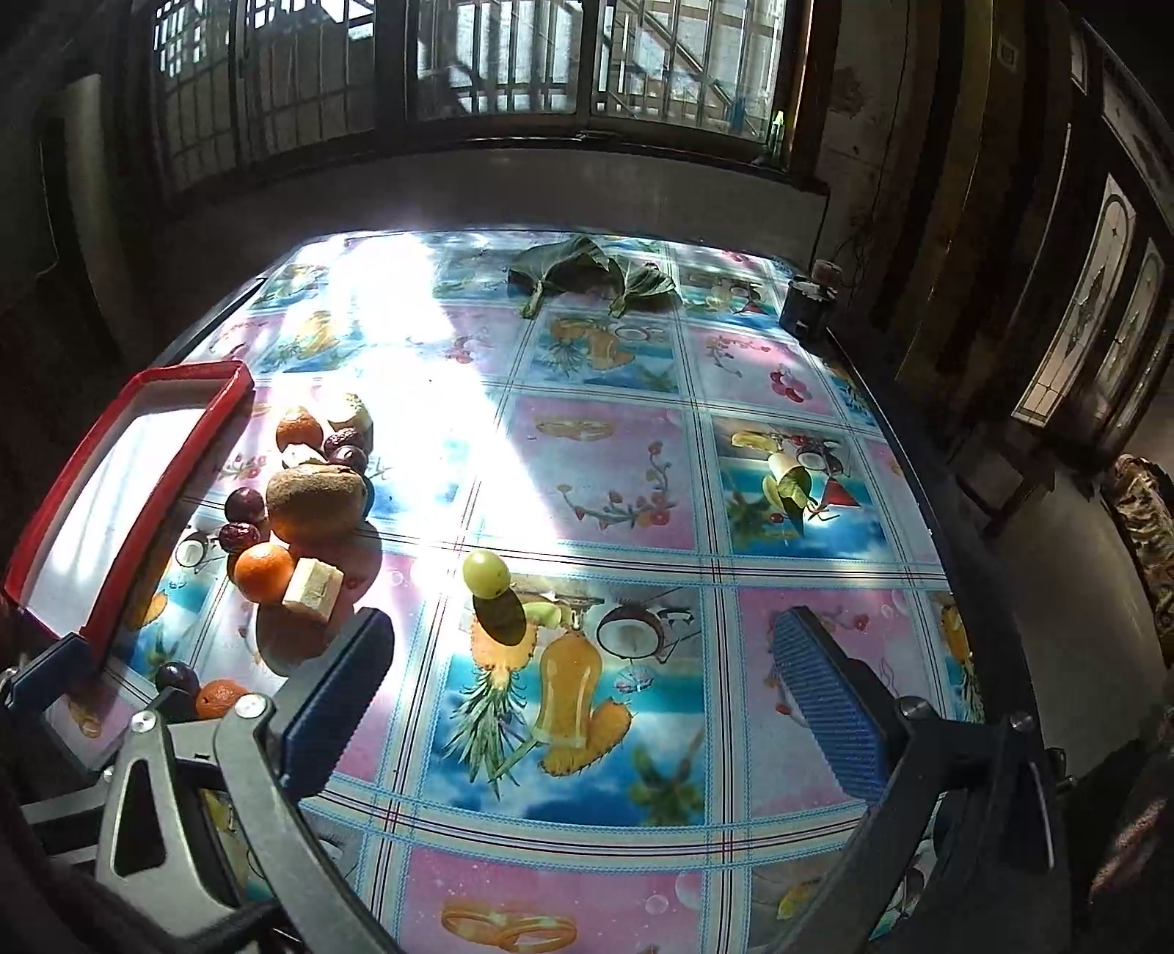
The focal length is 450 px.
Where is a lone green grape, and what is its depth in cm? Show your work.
Position in the image: (487, 572)
Edges: (469, 552), (500, 594)
Size in pixels = sqrt((500 - 469)^2 + (594 - 552)^2) = 52 px
Physical size: about 2.6 cm
Distance = focal length * physical size / size in pixels = 450 * 2.6 / 52 = 22.5 cm
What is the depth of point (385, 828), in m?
0.139
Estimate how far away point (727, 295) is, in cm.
50.1
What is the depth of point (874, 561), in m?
0.249
